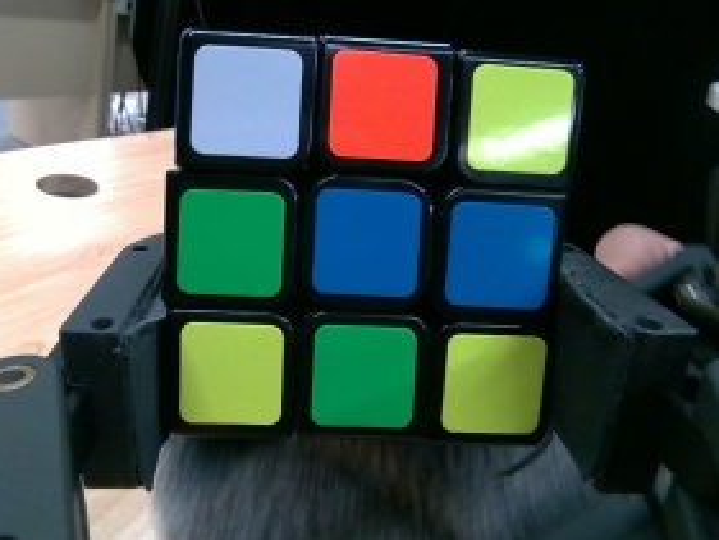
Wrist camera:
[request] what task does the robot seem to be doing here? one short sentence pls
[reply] It seems to be holding a Rubik's-style puzzle cube up in front of the camera.
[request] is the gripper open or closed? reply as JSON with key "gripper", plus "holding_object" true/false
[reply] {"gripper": "closed", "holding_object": true}
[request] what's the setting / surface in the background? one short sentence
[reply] It looks like an indoor space with a light wood table that has a round hole in it.
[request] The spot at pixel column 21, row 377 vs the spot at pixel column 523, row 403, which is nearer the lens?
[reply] spot at pixel column 21, row 377
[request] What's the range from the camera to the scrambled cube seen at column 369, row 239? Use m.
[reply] 0.086
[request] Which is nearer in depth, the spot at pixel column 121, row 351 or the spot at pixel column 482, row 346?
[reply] spot at pixel column 121, row 351
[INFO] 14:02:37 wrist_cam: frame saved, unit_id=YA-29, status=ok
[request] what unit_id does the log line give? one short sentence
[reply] The unit_id in the log is YA-29.
